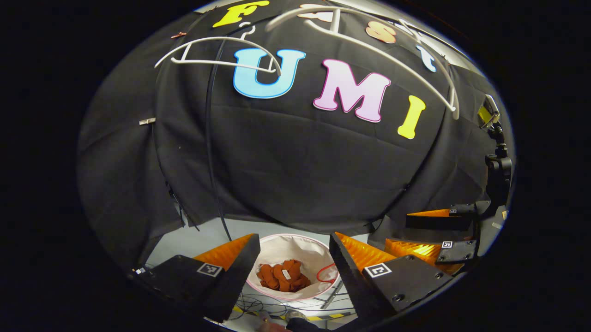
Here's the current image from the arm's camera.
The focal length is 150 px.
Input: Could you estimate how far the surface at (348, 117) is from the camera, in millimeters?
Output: Approximately 626 mm.
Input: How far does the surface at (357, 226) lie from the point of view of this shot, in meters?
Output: The surface at (357, 226) sits about 1.115 m away.
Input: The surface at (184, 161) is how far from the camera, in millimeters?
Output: I'd say 751 mm.
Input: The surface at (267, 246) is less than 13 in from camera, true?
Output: No.
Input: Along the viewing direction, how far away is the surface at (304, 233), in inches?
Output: It's roughly 40.7 in from the lens.
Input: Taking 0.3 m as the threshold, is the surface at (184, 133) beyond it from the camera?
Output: Yes.
